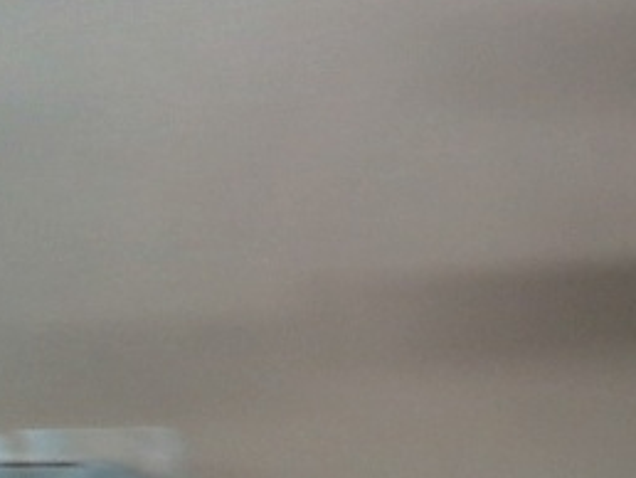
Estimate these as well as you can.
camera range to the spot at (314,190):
30 cm
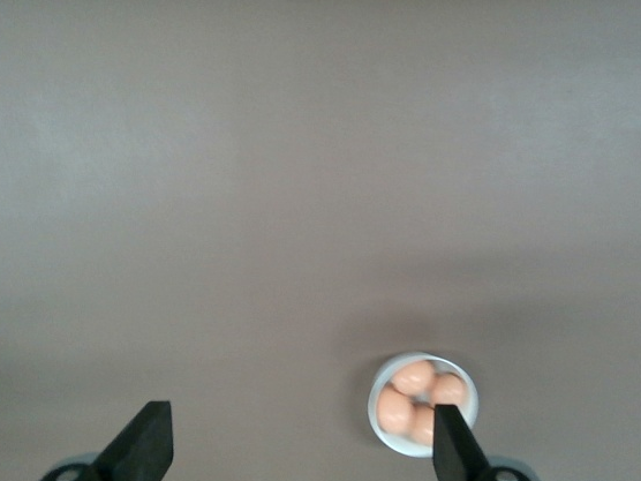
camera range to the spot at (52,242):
49 cm
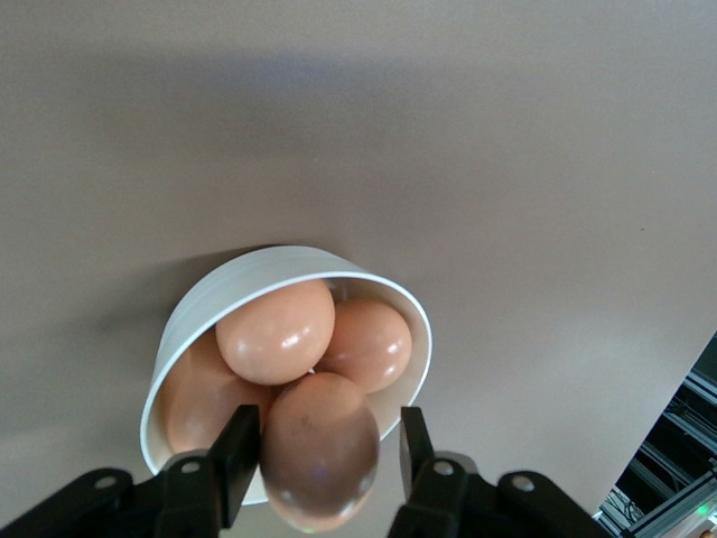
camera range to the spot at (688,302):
43 cm
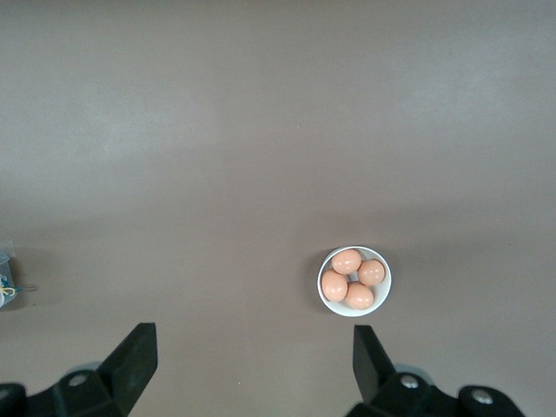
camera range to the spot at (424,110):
54 cm
